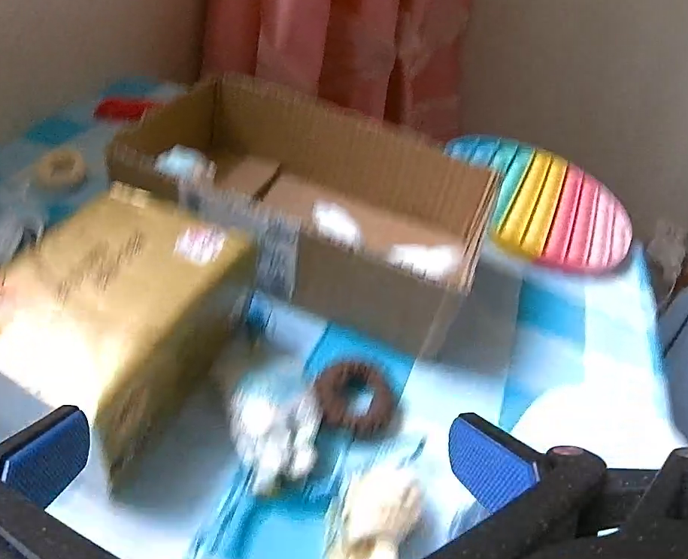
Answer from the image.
1. Determine whether the point at (x=21, y=400) is positioned farther from the camera than the point at (x=550, y=496). (Y/N)
Y
2. Determine whether the point at (x=113, y=333) is positioned farther from the camera than the point at (x=188, y=197). (Y/N)
N
3. Determine whether the point at (x=613, y=496) is positioned farther from the camera than the point at (x=628, y=170). (Y/N)
N
4. how far away is the point at (x=654, y=274) from the camera in this shot
116cm
5. I'd like to know the distance between the point at (x=613, y=496) and the point at (x=113, y=333).
19cm
6. how far between the point at (x=550, y=496) and the point at (x=628, y=170)
120cm
7. The point at (x=654, y=274) is how far from the point at (x=188, y=197)?
118cm
